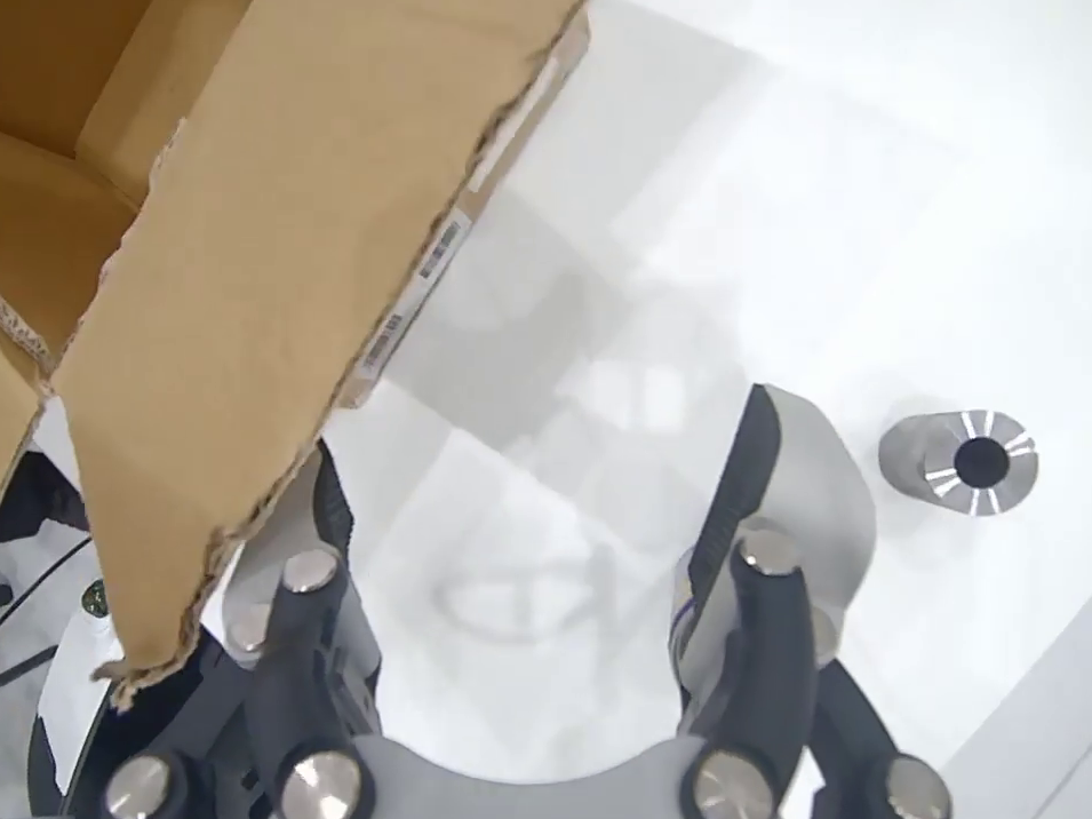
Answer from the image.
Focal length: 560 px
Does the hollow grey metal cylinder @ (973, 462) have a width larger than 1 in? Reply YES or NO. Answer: YES
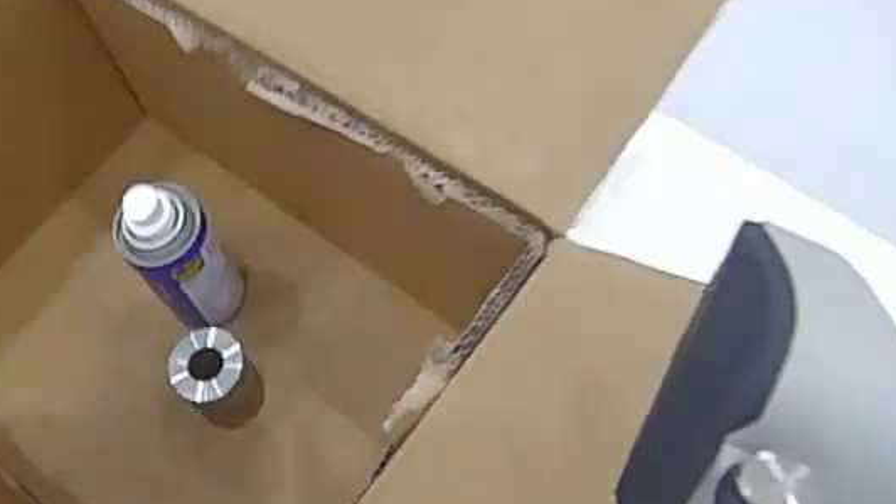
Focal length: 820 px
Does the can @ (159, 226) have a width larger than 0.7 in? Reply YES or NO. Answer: YES
